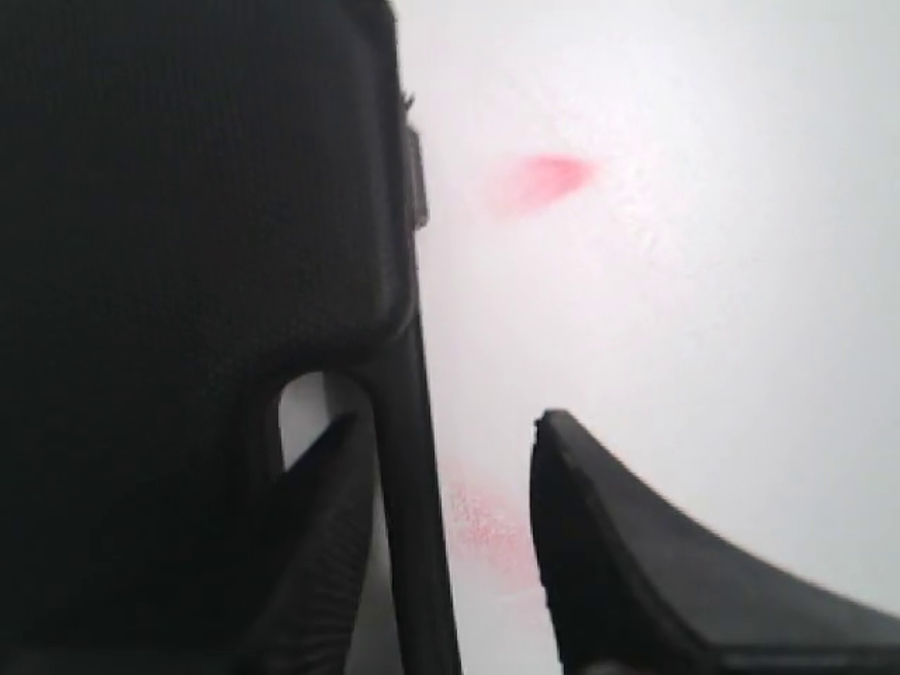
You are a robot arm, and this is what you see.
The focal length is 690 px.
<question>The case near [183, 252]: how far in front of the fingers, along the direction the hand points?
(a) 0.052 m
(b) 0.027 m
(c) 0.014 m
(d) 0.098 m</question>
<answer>(b)</answer>
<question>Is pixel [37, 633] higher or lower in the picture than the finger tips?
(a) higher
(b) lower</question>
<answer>(b)</answer>
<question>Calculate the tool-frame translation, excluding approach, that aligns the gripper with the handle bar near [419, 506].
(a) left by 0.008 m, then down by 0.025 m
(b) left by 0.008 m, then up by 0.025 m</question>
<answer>(a)</answer>
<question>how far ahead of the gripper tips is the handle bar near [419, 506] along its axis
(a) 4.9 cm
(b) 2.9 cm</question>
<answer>(b)</answer>
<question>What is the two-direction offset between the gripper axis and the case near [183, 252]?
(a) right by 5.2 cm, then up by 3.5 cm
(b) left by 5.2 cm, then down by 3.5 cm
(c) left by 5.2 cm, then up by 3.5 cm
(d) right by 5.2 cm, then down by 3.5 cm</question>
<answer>(c)</answer>
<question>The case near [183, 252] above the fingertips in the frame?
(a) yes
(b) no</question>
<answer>(a)</answer>
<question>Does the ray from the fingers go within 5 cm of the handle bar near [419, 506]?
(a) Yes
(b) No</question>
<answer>(a)</answer>
